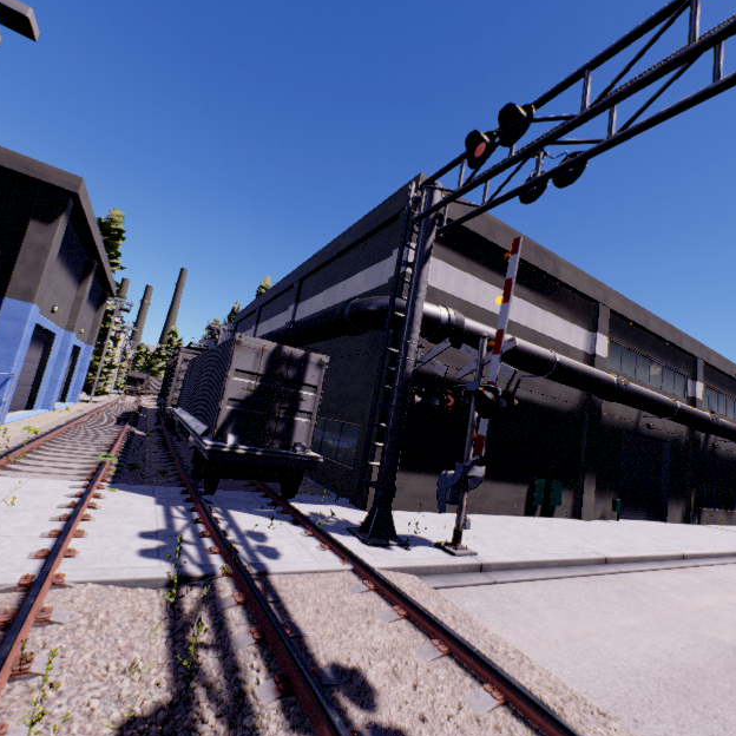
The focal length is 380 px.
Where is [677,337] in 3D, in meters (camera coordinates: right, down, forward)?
(17.90, -1.76, 21.71)

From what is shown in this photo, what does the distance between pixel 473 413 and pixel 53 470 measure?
10.8m

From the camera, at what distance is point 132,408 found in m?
34.4

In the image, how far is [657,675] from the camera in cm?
541

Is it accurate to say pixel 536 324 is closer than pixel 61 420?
Yes

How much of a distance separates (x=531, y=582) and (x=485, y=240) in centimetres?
1112

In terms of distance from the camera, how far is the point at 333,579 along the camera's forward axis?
20.3 ft

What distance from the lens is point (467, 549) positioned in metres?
8.65

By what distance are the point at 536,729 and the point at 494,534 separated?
303 inches

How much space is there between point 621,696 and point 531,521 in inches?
388

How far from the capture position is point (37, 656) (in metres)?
3.40

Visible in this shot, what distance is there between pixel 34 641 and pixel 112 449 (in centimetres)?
1002

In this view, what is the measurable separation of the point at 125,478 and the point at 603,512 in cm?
1948

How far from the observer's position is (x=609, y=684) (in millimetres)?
4975

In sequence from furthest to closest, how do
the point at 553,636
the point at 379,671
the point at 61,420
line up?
the point at 61,420, the point at 553,636, the point at 379,671

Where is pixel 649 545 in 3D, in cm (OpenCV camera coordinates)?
(1008, 634, 1351)

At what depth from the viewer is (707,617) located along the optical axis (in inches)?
318

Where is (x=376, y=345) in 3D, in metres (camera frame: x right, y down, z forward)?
(0.31, -0.78, 12.55)

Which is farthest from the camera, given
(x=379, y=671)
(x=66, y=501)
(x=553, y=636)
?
(x=66, y=501)

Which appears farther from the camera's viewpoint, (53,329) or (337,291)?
(53,329)

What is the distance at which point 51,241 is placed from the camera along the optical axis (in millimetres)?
15953

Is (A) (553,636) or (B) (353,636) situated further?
(A) (553,636)

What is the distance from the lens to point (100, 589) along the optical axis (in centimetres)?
476
